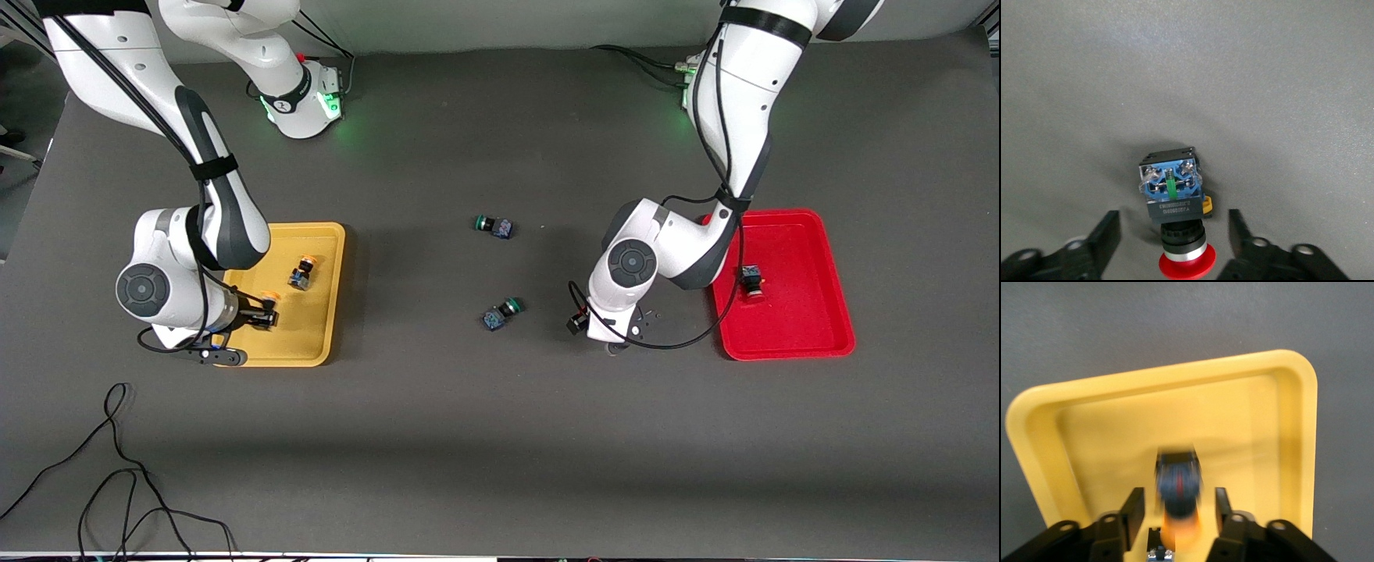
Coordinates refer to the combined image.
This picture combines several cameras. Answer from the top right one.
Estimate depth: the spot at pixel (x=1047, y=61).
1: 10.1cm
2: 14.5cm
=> 2
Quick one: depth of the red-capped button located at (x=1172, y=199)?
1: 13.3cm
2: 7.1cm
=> 1
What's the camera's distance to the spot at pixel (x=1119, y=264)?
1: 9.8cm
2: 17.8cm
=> 2
